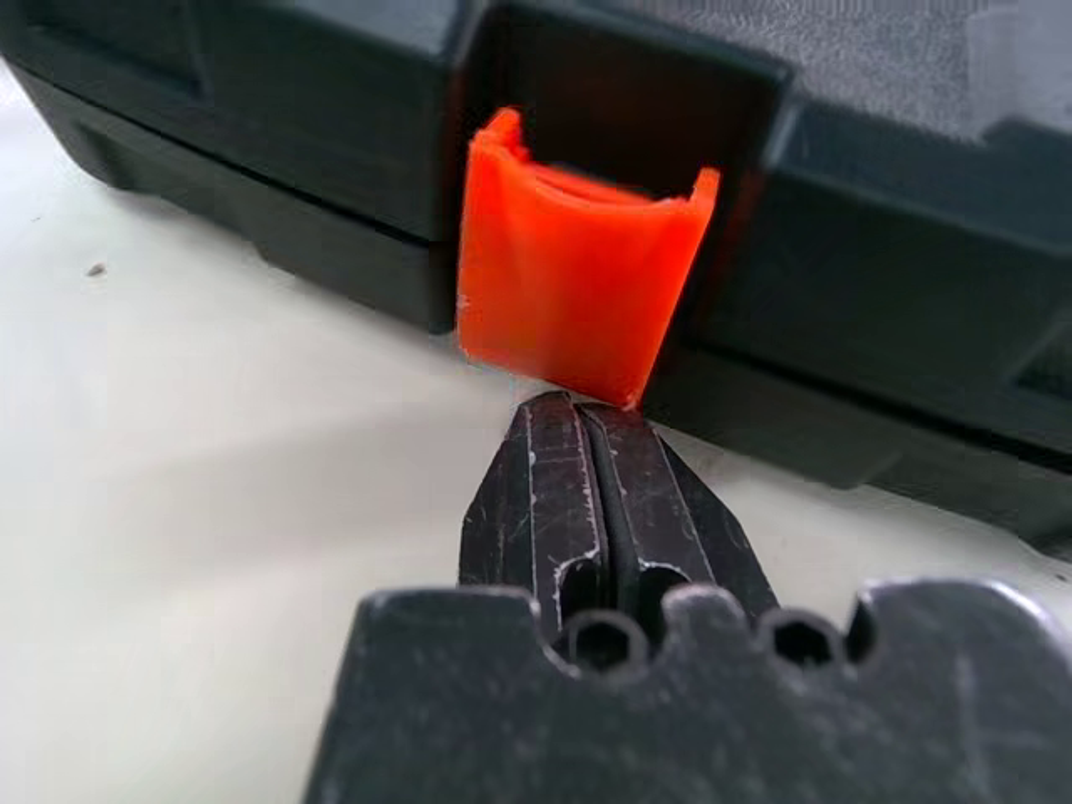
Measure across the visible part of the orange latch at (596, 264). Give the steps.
Physical size ≈ 2.7 cm
Opposite edges: (463, 221), (680, 292)
Size in the image = √((680 − 463)² + (292 − 221)²) = 228 px
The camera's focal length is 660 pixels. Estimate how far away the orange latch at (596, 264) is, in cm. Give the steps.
Depth = focal length × physical size ÷ size in the image = 660 × 2.7 ÷ 228 = 7.8 cm
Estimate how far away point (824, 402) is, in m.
0.082
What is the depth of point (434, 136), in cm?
7.2
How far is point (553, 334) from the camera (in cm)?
8.7
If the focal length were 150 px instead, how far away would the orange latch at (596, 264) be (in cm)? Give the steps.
Depth = focal length × physical size ÷ size in the image = 150 × 2.7 ÷ 228 = 1.8 cm
